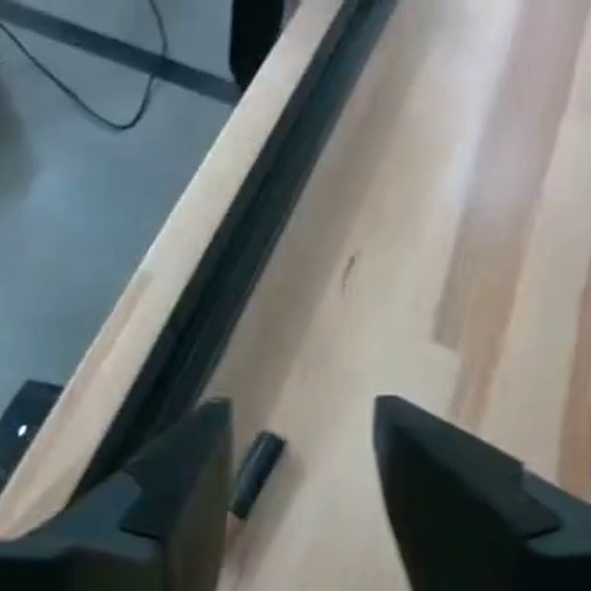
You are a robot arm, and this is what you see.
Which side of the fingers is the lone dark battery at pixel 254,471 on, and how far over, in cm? 1.2 cm left
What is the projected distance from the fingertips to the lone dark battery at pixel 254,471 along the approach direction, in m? approximately 0.062 m
